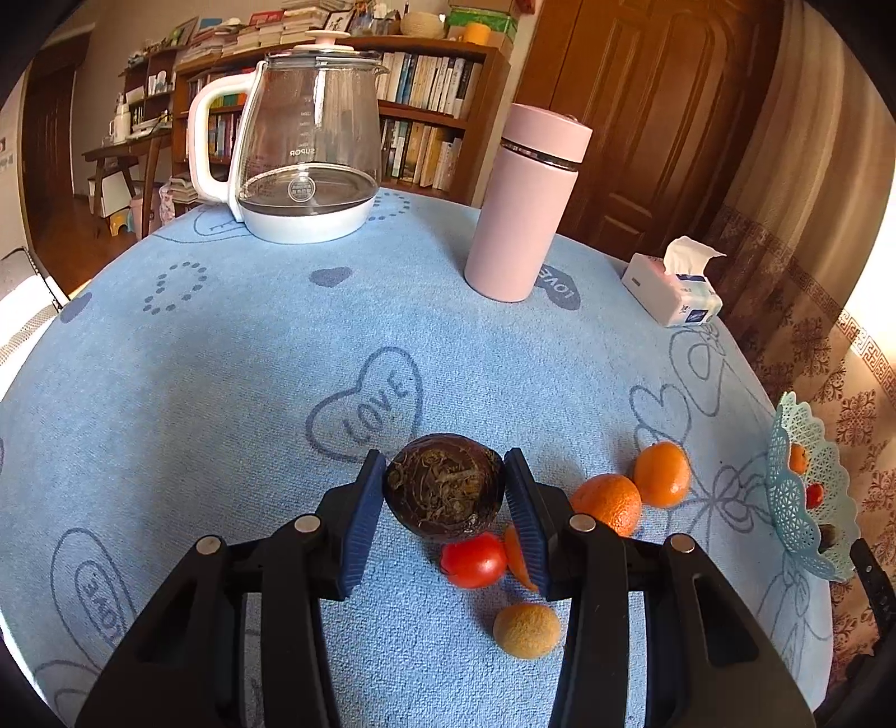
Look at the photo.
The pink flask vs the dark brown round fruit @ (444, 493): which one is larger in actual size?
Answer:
the pink flask
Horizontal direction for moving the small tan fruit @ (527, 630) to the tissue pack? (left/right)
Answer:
right
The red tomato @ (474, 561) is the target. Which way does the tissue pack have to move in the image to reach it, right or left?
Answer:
left
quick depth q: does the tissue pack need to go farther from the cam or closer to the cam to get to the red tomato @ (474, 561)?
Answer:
closer
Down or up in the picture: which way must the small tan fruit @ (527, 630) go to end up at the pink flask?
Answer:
up
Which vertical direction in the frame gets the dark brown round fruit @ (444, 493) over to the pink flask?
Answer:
up
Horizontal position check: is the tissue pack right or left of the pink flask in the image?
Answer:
right
